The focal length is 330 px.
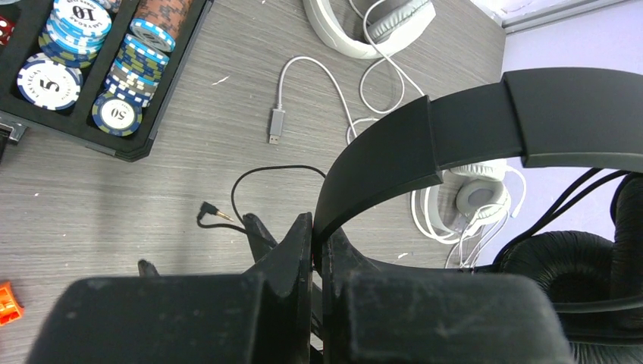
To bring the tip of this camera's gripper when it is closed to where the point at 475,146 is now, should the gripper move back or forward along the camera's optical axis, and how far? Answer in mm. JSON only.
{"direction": "back", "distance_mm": 78}

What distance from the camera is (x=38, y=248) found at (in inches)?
12.24

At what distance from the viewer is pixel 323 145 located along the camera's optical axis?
0.500 meters

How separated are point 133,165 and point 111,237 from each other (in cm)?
8.0

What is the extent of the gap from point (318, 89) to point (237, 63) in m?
0.127

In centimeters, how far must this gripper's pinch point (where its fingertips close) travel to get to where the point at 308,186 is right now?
34.1

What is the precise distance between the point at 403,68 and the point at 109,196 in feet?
1.644

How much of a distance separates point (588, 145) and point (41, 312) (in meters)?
0.433

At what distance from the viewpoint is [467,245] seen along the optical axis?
776mm

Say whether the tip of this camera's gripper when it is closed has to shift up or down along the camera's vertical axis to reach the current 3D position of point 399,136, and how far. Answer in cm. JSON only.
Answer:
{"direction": "up", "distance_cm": 3.0}

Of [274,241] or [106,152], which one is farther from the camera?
[106,152]

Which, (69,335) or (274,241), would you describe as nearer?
(69,335)

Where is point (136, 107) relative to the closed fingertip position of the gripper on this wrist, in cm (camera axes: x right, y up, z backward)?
(-17.3, 9.1, -15.9)

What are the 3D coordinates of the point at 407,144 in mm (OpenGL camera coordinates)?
(21, 10, -81)

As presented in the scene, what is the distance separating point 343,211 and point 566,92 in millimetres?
59

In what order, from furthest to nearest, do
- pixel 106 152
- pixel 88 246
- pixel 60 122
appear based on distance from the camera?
pixel 88 246 > pixel 106 152 > pixel 60 122

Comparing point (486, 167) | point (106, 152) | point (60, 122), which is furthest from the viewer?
point (486, 167)

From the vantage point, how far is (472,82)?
0.726m

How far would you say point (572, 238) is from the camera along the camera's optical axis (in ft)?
0.516

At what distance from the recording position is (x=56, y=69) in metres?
0.270

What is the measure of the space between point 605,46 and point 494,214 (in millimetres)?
418

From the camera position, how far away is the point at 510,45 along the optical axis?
82.1 centimetres

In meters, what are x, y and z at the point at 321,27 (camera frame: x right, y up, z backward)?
(0.000, 0.215, -0.448)

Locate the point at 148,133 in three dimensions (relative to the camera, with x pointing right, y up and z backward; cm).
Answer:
(-16.6, 4.8, -31.4)

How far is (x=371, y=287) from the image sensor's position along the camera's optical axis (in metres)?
0.033

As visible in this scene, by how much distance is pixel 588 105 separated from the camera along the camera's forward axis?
0.224ft

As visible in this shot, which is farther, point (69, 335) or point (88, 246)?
point (88, 246)
